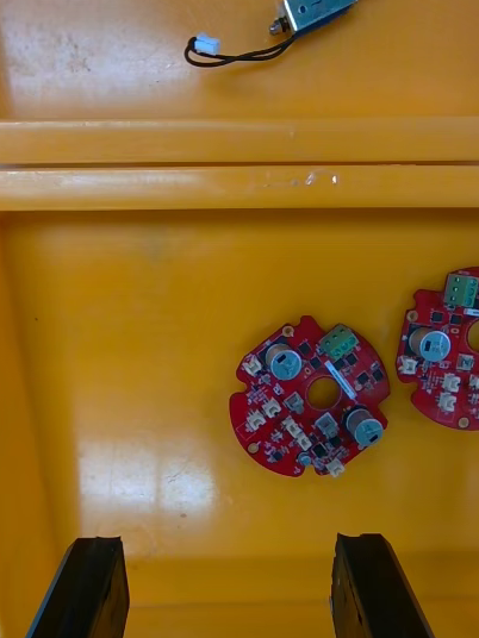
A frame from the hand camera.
> the depth at the spot at pixel [14, 1]?
20.9 cm
> the depth at the spot at pixel [343, 144]?
17.1 cm
> the depth at the spot at pixel [138, 482]?
28.7 cm
